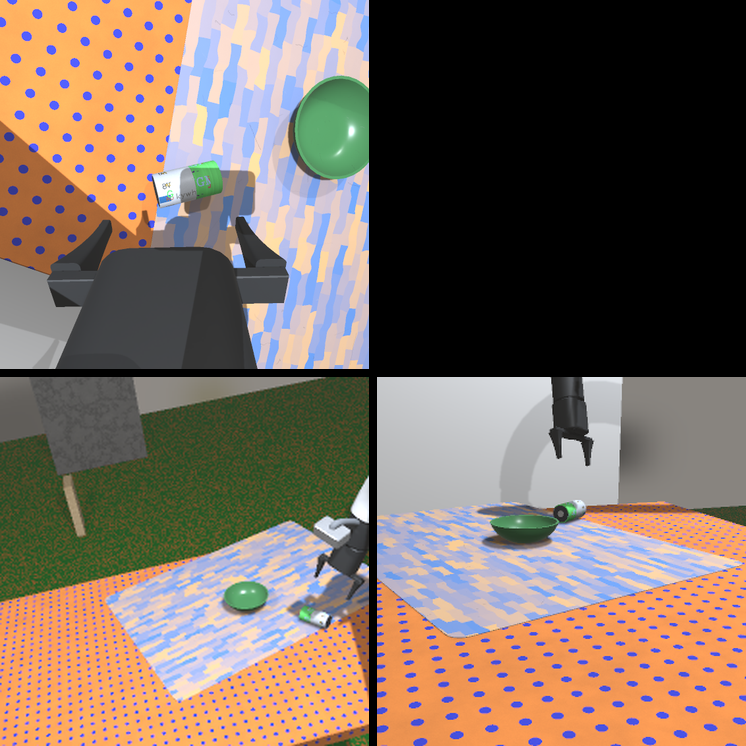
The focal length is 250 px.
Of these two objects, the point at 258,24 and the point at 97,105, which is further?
the point at 258,24

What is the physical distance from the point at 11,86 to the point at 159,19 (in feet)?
0.480

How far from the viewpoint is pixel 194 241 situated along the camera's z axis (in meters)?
0.268

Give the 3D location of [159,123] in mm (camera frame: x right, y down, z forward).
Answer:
(-25, -60, 249)

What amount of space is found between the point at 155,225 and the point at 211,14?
0.216 m

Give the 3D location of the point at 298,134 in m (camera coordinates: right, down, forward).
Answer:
(0.124, -0.054, 0.274)

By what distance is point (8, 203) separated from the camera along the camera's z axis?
0.228m

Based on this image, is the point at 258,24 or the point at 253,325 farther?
the point at 253,325

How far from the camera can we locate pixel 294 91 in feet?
0.902

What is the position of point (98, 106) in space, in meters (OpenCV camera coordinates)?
(-0.079, -0.072, 0.236)

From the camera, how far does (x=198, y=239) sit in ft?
0.883

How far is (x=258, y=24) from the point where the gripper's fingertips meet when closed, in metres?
0.229

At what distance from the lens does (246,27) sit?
25.7cm

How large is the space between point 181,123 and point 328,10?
204 millimetres

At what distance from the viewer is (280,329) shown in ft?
0.993

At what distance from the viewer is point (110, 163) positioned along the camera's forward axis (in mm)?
243

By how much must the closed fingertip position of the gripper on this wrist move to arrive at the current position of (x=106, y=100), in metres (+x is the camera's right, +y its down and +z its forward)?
(-0.066, -0.103, 0.079)

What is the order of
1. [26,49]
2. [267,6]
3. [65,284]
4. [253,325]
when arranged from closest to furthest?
[65,284] → [26,49] → [267,6] → [253,325]

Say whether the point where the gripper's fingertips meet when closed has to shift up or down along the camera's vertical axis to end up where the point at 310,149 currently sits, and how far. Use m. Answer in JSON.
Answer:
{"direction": "up", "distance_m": 0.064}

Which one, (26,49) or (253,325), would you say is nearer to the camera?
(26,49)

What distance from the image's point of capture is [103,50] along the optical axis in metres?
0.232

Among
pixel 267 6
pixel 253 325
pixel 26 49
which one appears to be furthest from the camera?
pixel 253 325

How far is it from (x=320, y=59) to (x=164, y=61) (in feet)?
0.566

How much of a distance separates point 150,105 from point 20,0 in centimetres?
13.5

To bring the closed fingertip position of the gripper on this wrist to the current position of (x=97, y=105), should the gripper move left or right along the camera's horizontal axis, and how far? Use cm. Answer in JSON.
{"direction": "left", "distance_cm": 7.4}

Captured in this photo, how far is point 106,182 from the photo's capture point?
244 millimetres

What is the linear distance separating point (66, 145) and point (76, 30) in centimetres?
10.2
